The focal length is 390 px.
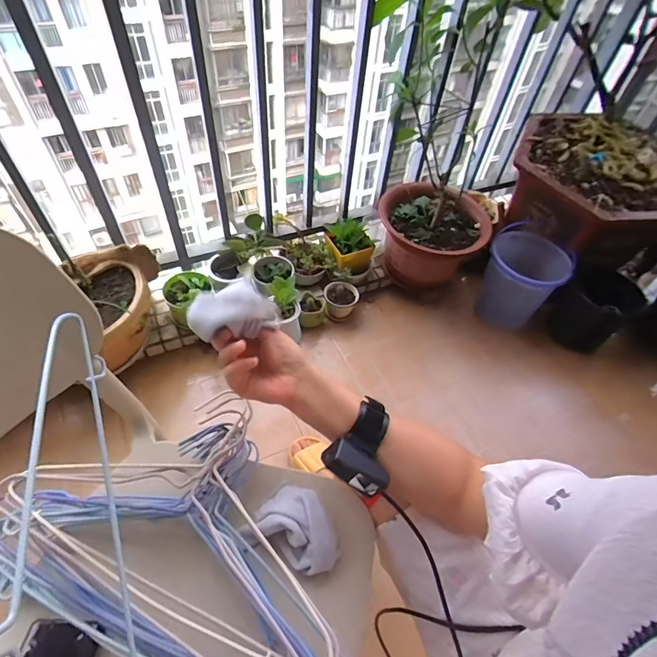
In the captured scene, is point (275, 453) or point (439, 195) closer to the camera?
point (275, 453)

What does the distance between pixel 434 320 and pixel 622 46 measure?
85.8cm

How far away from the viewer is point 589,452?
1.059m

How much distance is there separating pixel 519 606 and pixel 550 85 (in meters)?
1.381

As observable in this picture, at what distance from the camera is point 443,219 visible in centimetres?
108.8

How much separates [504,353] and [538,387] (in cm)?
13.0

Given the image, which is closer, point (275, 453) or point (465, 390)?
point (275, 453)

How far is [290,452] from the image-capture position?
90.1cm

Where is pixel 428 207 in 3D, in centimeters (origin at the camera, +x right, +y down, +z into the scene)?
(28.9, -34.9, 113.2)

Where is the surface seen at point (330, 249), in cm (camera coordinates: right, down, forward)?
(0.7, -22.5, 112.2)

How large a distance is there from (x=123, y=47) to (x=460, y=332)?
1.011m

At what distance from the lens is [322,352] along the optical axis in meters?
1.116

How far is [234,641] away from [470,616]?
0.250 m

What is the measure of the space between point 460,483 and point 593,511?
0.147m

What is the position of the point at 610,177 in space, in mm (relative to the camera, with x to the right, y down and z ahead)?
(676, -363, 939)

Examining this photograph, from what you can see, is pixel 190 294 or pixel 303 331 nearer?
pixel 190 294

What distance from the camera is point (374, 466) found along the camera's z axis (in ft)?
1.309

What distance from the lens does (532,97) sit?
1.066m

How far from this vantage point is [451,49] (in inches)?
35.26

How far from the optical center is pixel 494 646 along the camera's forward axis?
1.389 feet

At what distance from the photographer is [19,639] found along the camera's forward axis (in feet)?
1.264
